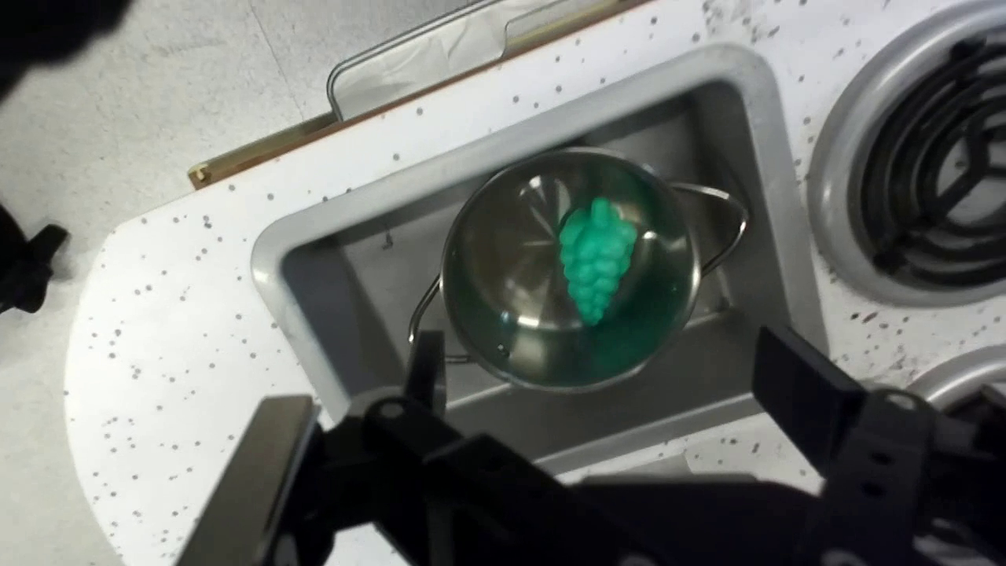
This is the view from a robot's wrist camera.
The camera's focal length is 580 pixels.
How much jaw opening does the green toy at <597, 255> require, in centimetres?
3.6 centimetres
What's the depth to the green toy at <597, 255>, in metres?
0.287 metres
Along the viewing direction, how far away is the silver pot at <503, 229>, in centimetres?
30.0 centimetres
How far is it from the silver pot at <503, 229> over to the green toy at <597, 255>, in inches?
2.0 inches
